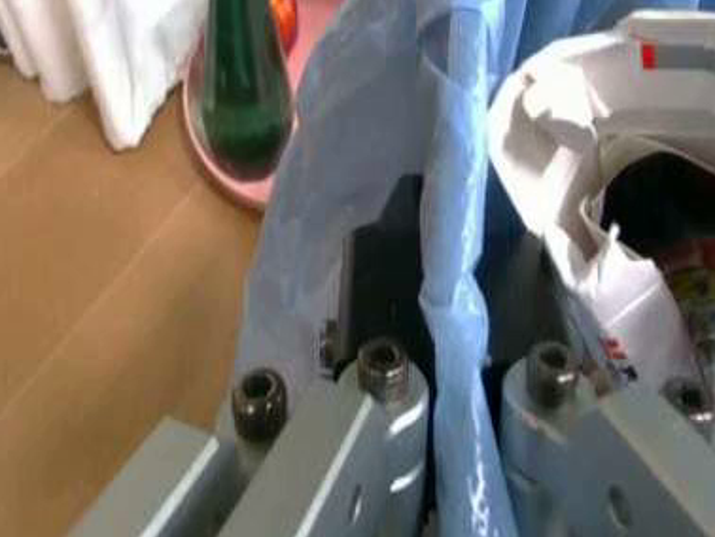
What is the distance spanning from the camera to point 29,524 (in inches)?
17.63

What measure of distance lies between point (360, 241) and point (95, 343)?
432 mm

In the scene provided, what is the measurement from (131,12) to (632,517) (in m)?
0.505

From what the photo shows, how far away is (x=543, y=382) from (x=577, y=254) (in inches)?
1.99

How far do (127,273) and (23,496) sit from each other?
143mm

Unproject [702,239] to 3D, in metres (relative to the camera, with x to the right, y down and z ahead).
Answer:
(0.090, -0.006, 0.155)

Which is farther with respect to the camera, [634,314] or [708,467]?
[634,314]

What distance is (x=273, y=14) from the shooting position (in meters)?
0.480

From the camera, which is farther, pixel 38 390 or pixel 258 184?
pixel 258 184

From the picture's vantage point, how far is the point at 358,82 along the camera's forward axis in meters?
0.130

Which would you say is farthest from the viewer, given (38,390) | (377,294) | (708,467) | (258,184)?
(258,184)

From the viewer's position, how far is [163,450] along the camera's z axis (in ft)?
0.272

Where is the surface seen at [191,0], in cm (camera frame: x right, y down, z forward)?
(-15.0, -18.2, 55.1)

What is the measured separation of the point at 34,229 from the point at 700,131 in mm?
526

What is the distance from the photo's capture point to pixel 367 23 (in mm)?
130

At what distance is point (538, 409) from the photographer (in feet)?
0.304

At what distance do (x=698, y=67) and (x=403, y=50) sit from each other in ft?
0.241

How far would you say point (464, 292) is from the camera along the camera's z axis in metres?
0.096

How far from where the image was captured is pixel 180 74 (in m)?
0.573

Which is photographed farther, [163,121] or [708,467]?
[163,121]

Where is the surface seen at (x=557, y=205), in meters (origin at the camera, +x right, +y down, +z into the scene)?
(0.044, -0.011, 0.134)

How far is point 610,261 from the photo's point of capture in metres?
0.136

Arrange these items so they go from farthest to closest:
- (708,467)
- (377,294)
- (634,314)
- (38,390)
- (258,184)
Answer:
(258,184) → (38,390) → (634,314) → (377,294) → (708,467)
